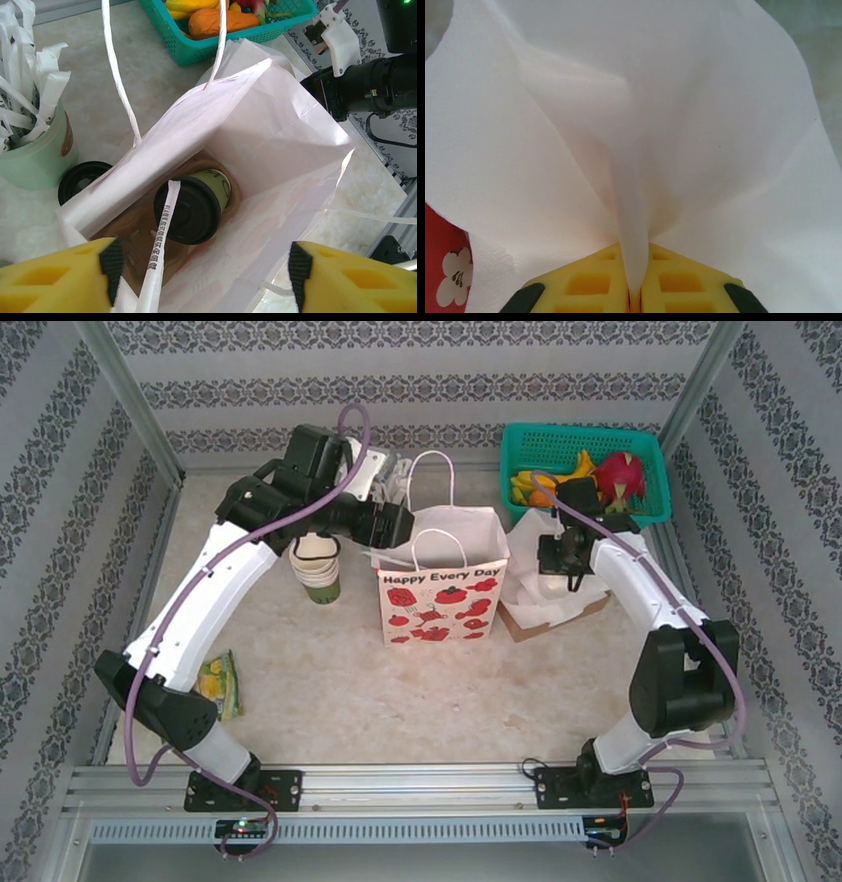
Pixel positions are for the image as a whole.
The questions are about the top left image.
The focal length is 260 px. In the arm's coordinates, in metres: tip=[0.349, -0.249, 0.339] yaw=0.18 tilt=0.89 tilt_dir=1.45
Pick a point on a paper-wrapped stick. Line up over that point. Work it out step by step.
Paper-wrapped stick: pixel (159, 245)
Where the gripper would land: (158, 256)
Offset right in the picture ≈ 0.002 m
Offset up in the picture ≈ 0.008 m
Picture right, in the arm's axes = (cos(yaw), sin(yaw)) = (cos(0.18), sin(0.18)) = (0.984, 0.179)
Picture up, in the arm's axes = (-sin(yaw), cos(yaw)) = (-0.179, 0.984)
Move = offset right × picture right + offset up × picture up = 0.002 × (0.984, 0.179) + 0.008 × (-0.179, 0.984) = (0.001, 0.008) m
Goal = tip + move = (0.349, -0.249) + (0.001, 0.008) = (0.350, -0.241) m
Length of the move = √(0.001² + 0.008²) = 0.008 m
Lined up to begin with (within 0.02 m)? 0.008 < 0.02, so yes
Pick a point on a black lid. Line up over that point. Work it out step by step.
Black lid: pixel (79, 180)
Where the gripper would land: (158, 256)
Offset right in the picture ≈ -0.086 m
Offset up in the picture ≈ 0.104 m
Picture right, in the arm's axes = (cos(yaw), sin(yaw)) = (cos(0.18), sin(0.18)) = (0.984, 0.179)
Picture up, in the arm's axes = (-sin(yaw), cos(yaw)) = (-0.179, 0.984)
Move = offset right × picture right + offset up × picture up = -0.086 × (0.984, 0.179) + 0.104 × (-0.179, 0.984) = (-0.103, 0.087) m
Goal = tip + move = (0.349, -0.249) + (-0.103, 0.087) = (0.246, -0.162) m
Length of the move = √((-0.103)² + 0.087²) = 0.135 m
Lined up to begin with (within 0.02 m)? 0.135 ≥ 0.02, so no
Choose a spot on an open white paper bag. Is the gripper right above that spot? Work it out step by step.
Open white paper bag: pixel (274, 150)
Where the gripper would land: (158, 256)
Offset right in the picture ≈ 0.133 m
Offset up in the picture ≈ 0.116 m
Picture right, in the arm's axes = (cos(yaw), sin(yaw)) = (cos(0.18), sin(0.18)) = (0.984, 0.179)
Picture up, in the arm's axes = (-sin(yaw), cos(yaw)) = (-0.179, 0.984)
Move = offset right × picture right + offset up × picture up = 0.133 × (0.984, 0.179) + 0.116 × (-0.179, 0.984) = (0.110, 0.138) m
Goal = tip + move = (0.349, -0.249) + (0.110, 0.138) = (0.459, -0.111) m
Length of the move = √(0.110² + 0.138²) = 0.176 m
Lined up (within 0.02 m)? 0.176 ≥ 0.02, so no
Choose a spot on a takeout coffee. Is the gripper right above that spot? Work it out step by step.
Takeout coffee: pixel (193, 208)
Where the gripper would land: (158, 256)
Offset right in the picture ≈ 0.056 m
Offset up in the picture ≈ 0.056 m
Picture right, in the arm's axes = (cos(yaw), sin(yaw)) = (cos(0.18), sin(0.18)) = (0.984, 0.179)
Picture up, in the arm's axes = (-sin(yaw), cos(yaw)) = (-0.179, 0.984)
Move = offset right × picture right + offset up × picture up = 0.056 × (0.984, 0.179) + 0.056 × (-0.179, 0.984) = (0.045, 0.065) m
Goal = tip + move = (0.349, -0.249) + (0.045, 0.065) = (0.394, -0.184) m
Length of the move = √(0.045² + 0.065²) = 0.079 m
Lined up (within 0.02 m)? 0.079 ≥ 0.02, so no
